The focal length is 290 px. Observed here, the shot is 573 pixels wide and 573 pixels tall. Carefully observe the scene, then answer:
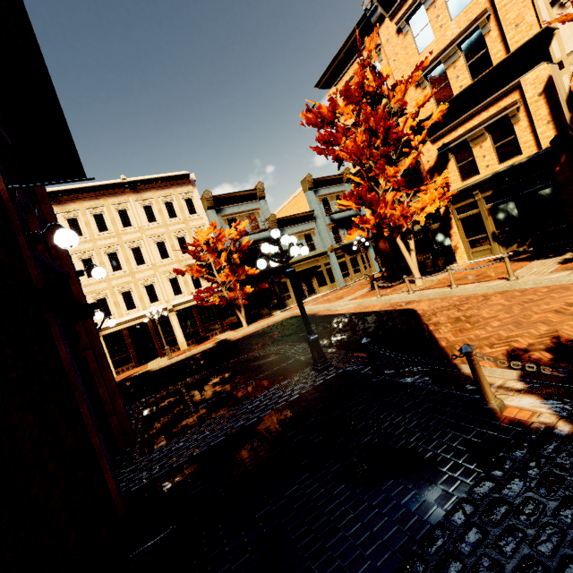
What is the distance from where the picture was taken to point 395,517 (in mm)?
2674

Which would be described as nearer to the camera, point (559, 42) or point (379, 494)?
point (379, 494)

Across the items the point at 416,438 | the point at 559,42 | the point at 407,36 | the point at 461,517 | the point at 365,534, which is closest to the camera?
the point at 461,517

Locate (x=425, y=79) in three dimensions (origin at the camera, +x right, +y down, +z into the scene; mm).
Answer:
(7285, -10846, 14992)

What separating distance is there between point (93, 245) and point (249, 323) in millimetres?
12682

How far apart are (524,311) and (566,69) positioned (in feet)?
35.8

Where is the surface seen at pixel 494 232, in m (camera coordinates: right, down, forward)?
(10.44, -2.72, 14.38)

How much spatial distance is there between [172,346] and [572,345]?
22.0 m

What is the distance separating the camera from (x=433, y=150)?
15711mm

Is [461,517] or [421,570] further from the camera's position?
[461,517]

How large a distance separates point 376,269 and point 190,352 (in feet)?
67.8

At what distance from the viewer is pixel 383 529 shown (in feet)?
8.53

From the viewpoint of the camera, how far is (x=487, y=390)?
11.7 ft

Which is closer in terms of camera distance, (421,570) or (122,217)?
(421,570)

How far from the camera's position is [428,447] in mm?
3393

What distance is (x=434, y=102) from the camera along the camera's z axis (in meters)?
15.0

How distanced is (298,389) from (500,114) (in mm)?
14921

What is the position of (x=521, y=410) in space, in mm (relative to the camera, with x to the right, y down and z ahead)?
(2842, 1500, 3465)

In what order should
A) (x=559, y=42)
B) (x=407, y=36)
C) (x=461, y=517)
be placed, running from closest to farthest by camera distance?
(x=461, y=517) < (x=559, y=42) < (x=407, y=36)

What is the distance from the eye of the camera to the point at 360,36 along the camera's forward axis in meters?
16.9

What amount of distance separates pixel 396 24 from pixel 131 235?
21.1m

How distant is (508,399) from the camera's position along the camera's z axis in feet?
12.1

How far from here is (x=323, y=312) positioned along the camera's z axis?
17.3 metres
